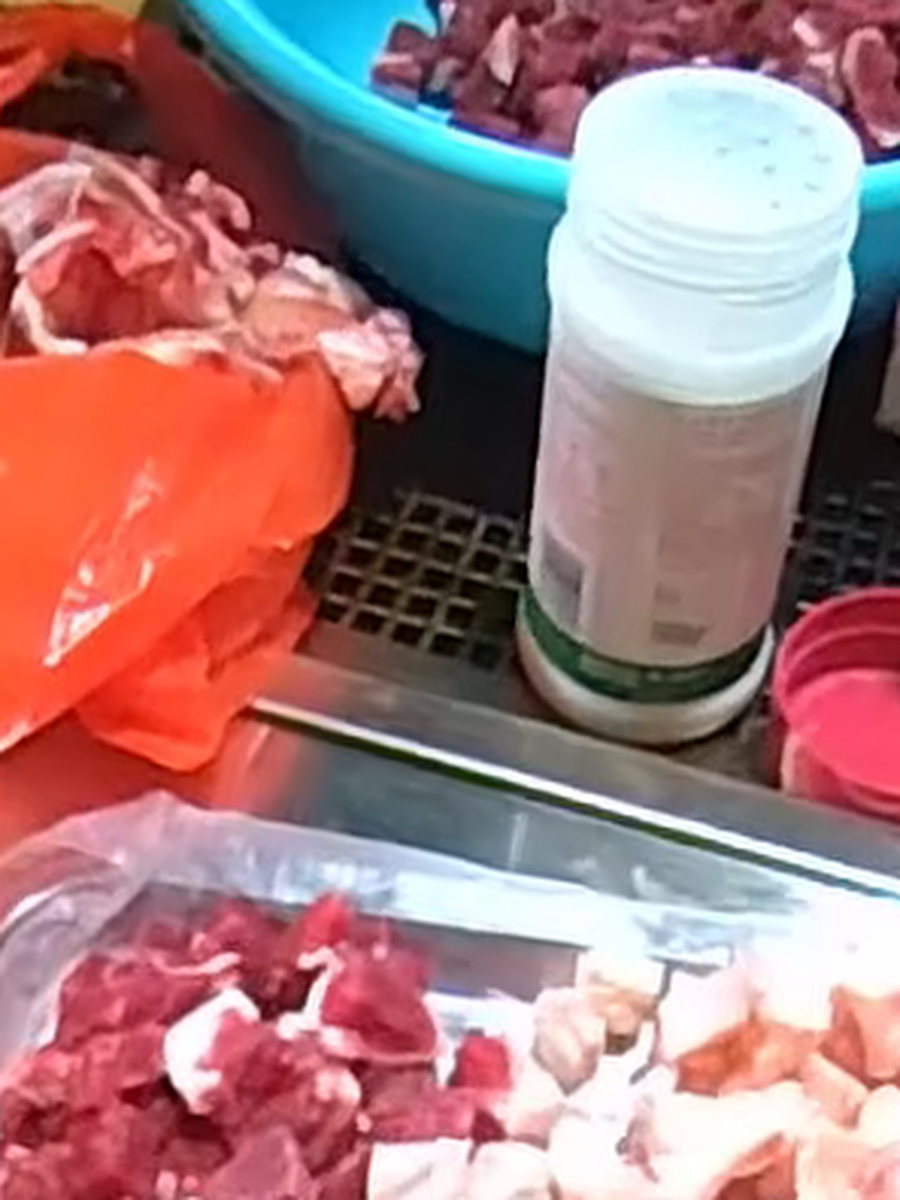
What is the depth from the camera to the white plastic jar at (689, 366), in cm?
43.4
